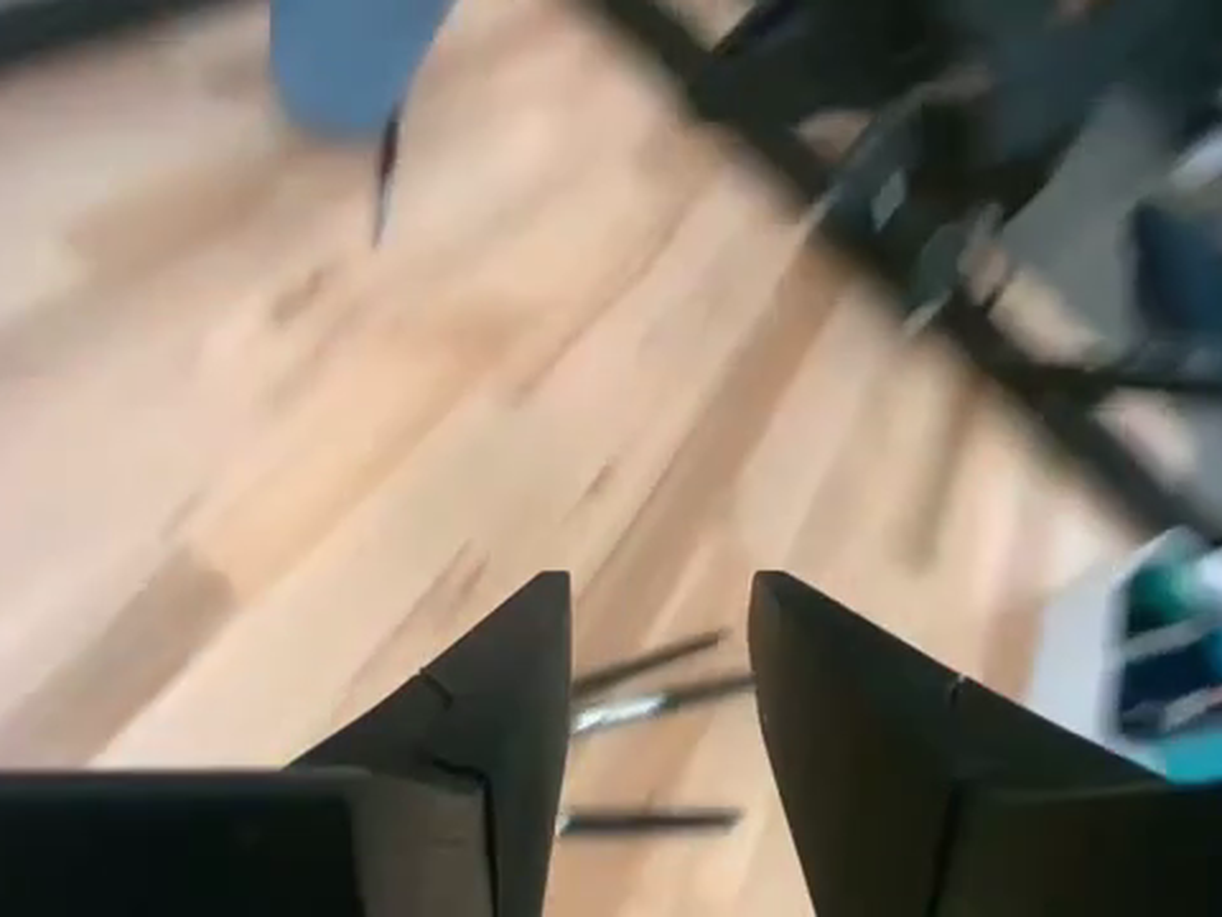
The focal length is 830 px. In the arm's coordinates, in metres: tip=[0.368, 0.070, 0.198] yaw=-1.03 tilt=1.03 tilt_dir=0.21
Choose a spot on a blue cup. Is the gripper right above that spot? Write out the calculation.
Blue cup: at (350, 47)
Going straight down, the gripper lands at: (326, 854)
Gap right in the picture ≈ -0.063 m (as if seen from straight overhead; perspective puts the point's pixel right of the landing spot)
Gap up in the picture ≈ 0.305 m
Picture right, in the arm's axes = (cos(yaw), sin(yaw)) = (cos(-1.03), sin(-1.03)) = (0.515, -0.857)
Picture up, in the arm's axes = (-sin(yaw), cos(yaw)) = (0.857, 0.515)
Move = gap right · picture right + gap up · picture up = -0.063 · (0.515, -0.857) + 0.305 · (0.857, 0.515) = (0.229, 0.211) m
Target = tip + move = (0.368, 0.070) + (0.229, 0.211) = (0.597, 0.281) m
Length of the move = √(0.229² + 0.211²) = 0.311 m
Lined up (within 0.02 m)? 0.311 ≥ 0.02, so no
